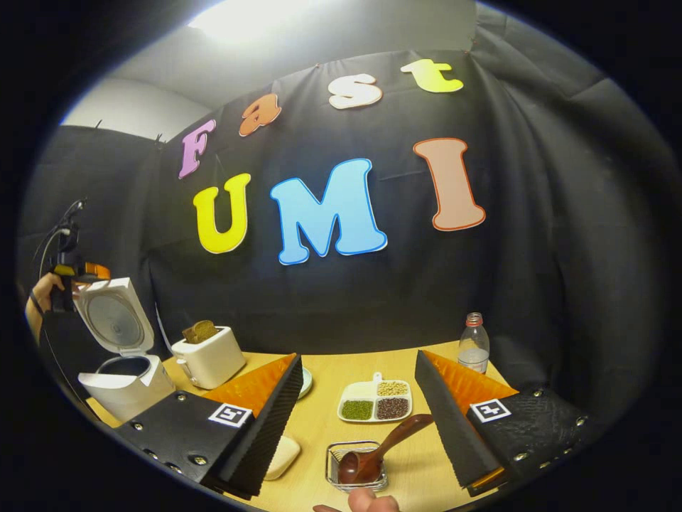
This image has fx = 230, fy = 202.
Between point (352, 417) and point (428, 136), the one that lies farther from the camera is point (428, 136).
Out of point (388, 251) and point (235, 290), the one further from the camera is point (235, 290).
Looking through the camera, point (418, 283) is about 24.0 inches away.
Taking depth into account, point (352, 417) and point (388, 251) are 19.3 inches apart.
The camera sees point (504, 301) at a depth of 21.1 inches.
The distance from the camera to point (407, 407) comes out to 14.5 inches.
The actual distance between point (407, 407) and point (418, 283) is close to 14.9 inches.
